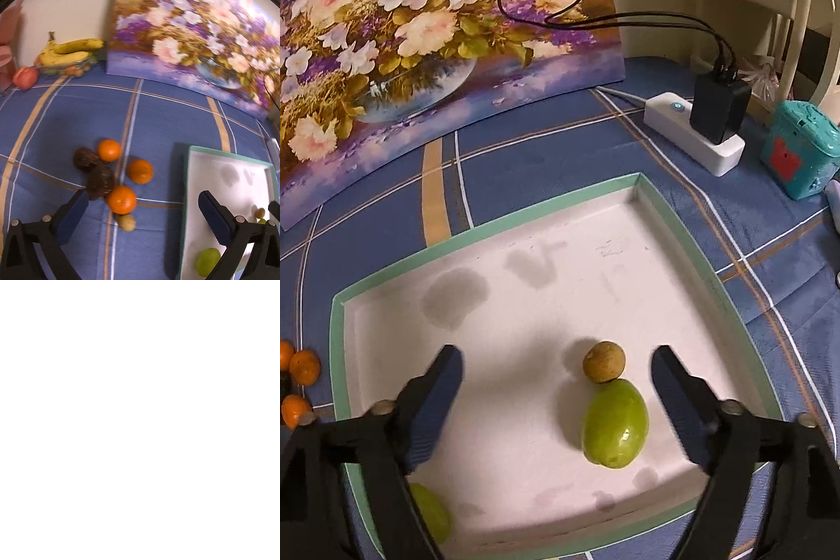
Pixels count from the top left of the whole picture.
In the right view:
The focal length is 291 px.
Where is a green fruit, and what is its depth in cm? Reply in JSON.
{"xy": [615, 423], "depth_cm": 13.5}
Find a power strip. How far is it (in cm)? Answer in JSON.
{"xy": [694, 132], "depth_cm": 24.6}
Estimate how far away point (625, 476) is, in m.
0.150
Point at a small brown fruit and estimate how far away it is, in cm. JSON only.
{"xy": [604, 362], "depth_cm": 16.6}
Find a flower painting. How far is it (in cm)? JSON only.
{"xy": [405, 56], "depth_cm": 24.3}
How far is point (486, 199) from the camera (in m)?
0.263
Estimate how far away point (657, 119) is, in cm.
27.8
